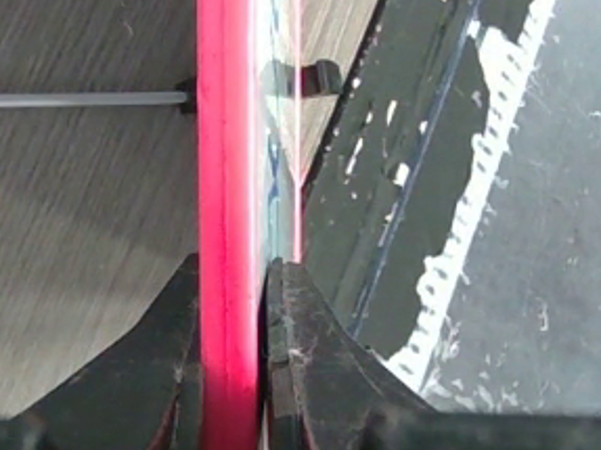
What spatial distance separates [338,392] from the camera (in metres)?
0.088

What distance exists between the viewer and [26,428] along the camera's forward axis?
0.035 meters

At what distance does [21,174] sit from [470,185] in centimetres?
27.1

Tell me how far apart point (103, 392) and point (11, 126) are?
25.8 centimetres

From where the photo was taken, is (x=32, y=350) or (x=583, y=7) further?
(x=583, y=7)

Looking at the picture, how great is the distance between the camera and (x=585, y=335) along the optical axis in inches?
24.43

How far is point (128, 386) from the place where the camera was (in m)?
0.089

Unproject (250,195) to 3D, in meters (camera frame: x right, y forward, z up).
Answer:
(-0.005, 0.093, 0.003)

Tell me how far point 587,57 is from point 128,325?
365mm

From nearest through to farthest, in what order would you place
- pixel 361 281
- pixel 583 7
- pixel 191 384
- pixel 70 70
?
1. pixel 191 384
2. pixel 70 70
3. pixel 361 281
4. pixel 583 7

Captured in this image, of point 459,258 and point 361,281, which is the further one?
point 459,258

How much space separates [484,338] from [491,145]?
0.113 metres

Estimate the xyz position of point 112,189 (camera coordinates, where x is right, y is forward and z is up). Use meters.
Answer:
(-0.075, 0.357, 0.014)

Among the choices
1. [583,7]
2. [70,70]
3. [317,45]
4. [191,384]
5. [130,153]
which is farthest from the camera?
[583,7]

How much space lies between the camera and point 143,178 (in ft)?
1.203

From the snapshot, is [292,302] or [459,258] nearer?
[292,302]

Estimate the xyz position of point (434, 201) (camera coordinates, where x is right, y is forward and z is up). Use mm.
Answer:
(72, 495, 13)

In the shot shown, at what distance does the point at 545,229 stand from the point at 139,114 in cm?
30.8

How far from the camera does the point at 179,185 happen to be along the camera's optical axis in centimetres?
37.9

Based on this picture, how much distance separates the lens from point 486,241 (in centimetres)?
53.2

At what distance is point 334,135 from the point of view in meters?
0.438

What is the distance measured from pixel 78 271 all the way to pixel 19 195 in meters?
0.040

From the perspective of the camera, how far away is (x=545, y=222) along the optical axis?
1.882ft
